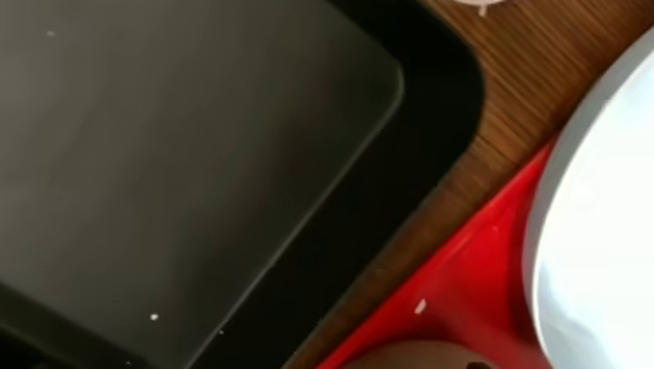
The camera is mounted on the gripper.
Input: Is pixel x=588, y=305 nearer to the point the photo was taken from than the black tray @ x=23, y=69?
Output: No
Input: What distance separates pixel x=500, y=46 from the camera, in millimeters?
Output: Approx. 209 millimeters
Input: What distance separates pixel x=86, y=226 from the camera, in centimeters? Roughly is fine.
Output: Approx. 19 centimeters
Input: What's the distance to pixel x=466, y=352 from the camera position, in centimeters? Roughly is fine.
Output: Approx. 23 centimeters
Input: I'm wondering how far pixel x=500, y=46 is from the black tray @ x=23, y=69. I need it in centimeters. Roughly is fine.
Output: Approx. 16 centimeters
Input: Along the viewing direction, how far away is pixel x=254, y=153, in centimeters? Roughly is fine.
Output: Approx. 20 centimeters
